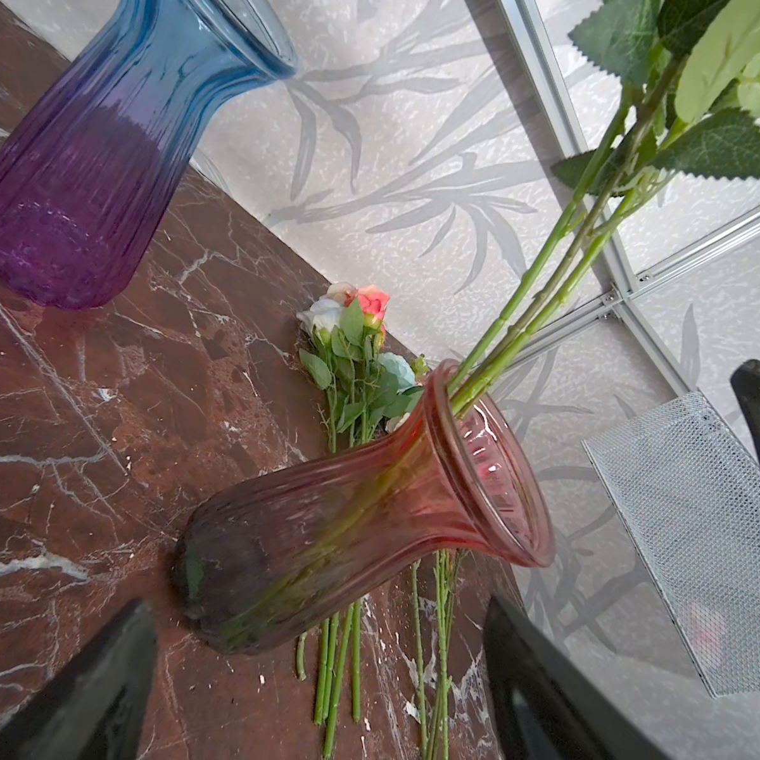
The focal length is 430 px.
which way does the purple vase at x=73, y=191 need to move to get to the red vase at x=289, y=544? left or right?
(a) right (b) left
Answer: a
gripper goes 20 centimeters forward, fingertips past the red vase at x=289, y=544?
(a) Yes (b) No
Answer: a
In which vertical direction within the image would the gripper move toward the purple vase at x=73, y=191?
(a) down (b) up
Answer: b
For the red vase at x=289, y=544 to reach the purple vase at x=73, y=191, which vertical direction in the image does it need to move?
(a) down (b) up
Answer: b
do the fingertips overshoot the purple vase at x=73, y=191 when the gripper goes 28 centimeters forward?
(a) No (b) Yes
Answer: b
